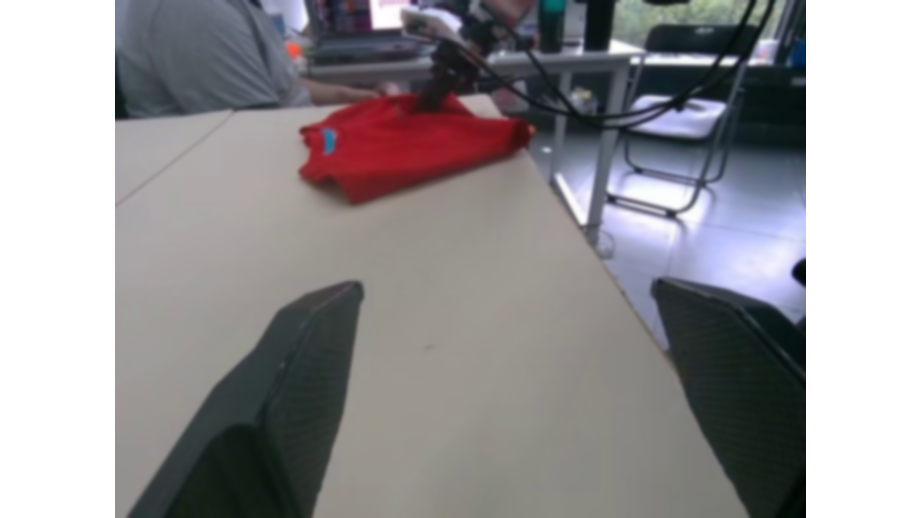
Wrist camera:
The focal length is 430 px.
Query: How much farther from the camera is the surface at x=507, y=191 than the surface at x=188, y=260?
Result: 3.1 inches.
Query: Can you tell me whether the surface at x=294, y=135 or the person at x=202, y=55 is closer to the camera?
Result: The surface at x=294, y=135.
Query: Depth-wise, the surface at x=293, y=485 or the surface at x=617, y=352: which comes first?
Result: The surface at x=293, y=485.
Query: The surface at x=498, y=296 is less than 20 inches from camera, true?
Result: Yes.
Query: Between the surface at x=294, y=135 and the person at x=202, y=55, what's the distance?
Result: 17.3 inches.
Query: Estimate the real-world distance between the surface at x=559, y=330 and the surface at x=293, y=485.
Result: 7.1 inches.
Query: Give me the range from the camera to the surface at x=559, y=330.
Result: 8.9 inches.
